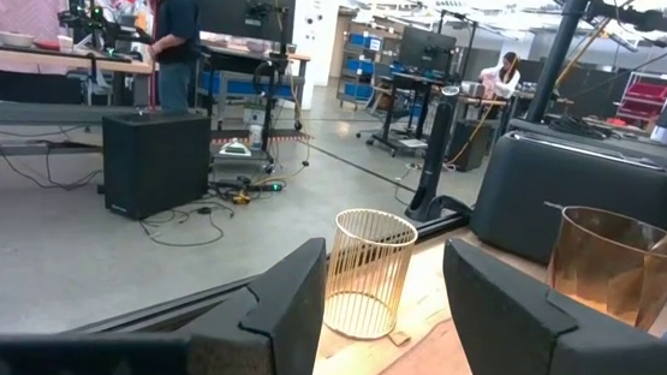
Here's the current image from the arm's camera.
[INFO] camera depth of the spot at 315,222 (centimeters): 269.7
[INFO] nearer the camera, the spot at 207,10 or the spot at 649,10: spot at 649,10
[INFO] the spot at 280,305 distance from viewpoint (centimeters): 6.7
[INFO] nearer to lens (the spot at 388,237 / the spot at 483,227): spot at 388,237
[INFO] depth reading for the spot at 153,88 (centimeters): 267.0
